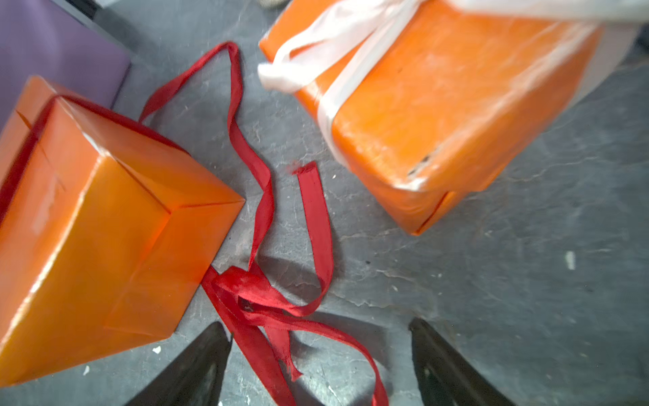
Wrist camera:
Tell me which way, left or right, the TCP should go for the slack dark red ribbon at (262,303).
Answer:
left
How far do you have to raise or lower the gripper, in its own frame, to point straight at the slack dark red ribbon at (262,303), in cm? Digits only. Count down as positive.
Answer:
4.8
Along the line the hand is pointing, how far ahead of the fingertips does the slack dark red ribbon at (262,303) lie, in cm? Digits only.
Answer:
5.5
